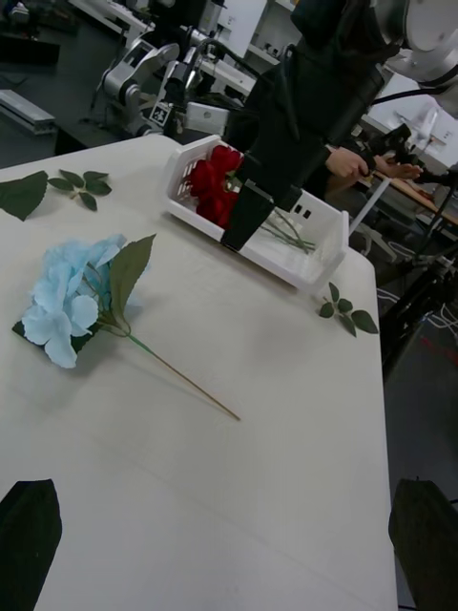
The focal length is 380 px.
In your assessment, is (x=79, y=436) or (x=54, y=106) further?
(x=54, y=106)

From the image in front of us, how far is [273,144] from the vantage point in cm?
33.2

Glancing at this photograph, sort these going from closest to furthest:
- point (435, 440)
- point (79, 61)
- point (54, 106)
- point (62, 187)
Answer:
point (62, 187)
point (435, 440)
point (54, 106)
point (79, 61)

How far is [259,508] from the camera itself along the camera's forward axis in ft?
1.22

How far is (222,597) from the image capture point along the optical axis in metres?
0.30

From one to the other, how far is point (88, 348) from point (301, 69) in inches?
13.70

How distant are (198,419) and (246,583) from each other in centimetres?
15.7

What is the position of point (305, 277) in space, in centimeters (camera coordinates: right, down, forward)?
(16.0, -5.8, 76.1)

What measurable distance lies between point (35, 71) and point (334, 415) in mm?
3880

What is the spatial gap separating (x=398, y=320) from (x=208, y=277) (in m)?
0.73

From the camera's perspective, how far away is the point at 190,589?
295 mm

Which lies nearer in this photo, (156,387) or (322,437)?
(156,387)

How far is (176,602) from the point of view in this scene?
0.936ft

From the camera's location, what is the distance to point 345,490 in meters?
0.43

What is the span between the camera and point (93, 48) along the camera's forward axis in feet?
14.90

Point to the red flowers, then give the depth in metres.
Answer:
(212, 177), 0.732 metres

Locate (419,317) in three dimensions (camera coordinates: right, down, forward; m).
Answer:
(0.545, 0.033, 1.056)

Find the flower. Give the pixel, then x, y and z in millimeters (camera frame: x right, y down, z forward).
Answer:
(65,296), at (-154, -9, 356)

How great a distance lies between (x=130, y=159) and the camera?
844 millimetres
